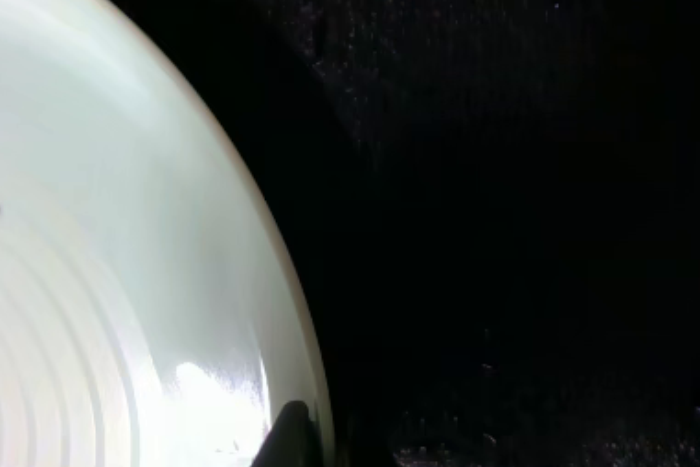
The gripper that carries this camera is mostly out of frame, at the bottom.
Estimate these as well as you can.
Q1. If I wanted my jaws lined up with the tray at (85, 274), how far would I slide sideways? No need to be exact.
A1. left: 4 centimetres

Q2. 4 centimetres forward along the gripper axis — would that still leave it short of the tray at (85, 274)? (Y/N)
A2. N

Q3. In this camera frame, is the tray at (85, 274) above or below where the gripper is pointing, i.e. should it move up or down?
A3. up

